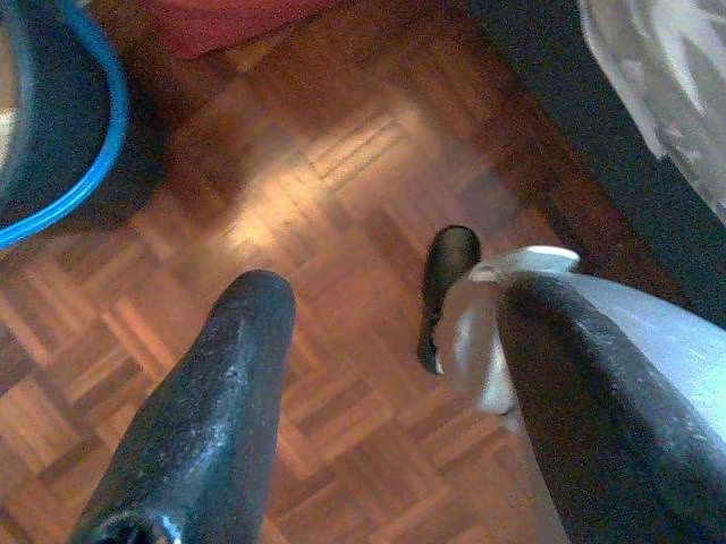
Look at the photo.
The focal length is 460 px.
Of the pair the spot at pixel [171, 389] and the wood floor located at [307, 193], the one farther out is the wood floor located at [307, 193].
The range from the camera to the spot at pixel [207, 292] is 64 centimeters.
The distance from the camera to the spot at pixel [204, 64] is 61 centimeters.
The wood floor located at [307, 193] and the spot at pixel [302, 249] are 8 centimeters apart.
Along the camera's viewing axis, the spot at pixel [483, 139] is 60 centimeters out.
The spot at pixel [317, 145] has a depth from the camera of 61 centimeters.
